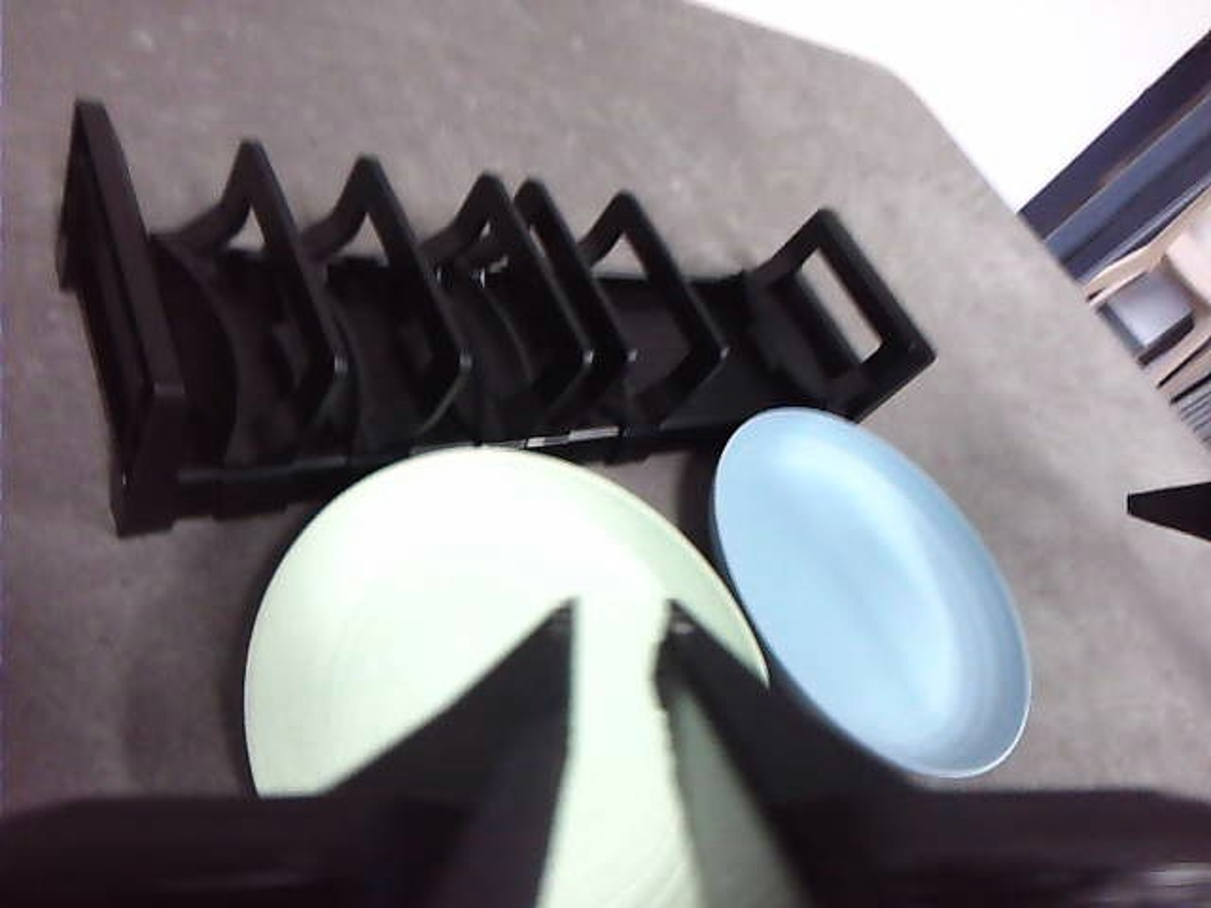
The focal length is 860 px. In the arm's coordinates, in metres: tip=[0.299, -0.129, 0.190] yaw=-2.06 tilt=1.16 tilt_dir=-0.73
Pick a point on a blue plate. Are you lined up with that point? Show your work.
Blue plate: at (873, 591)
Going straight down, the gripper lands: below the picture
Error right in the picture ≈ 0.247 m
Error up in the picture ≈ 0.187 m
Picture right, in the arm's axes = (cos(yaw), sin(yaw)) = (cos(-2.06), sin(-2.06)) = (-0.470, -0.883)
Picture up, in the arm's axes = (-sin(yaw), cos(yaw)) = (0.883, -0.470)
Move = error right · picture right + error up · picture up = 0.247 · (-0.470, -0.883) + 0.187 · (0.883, -0.470) = (0.049, -0.306) m
New position = tip + move = (0.299, -0.129) + (0.049, -0.306) = (0.348, -0.435) m
Distance to move = √(0.049² + (-0.306)²) = 0.310 m
Lined up (within 0.02 m)? 0.310 ≥ 0.02, so no
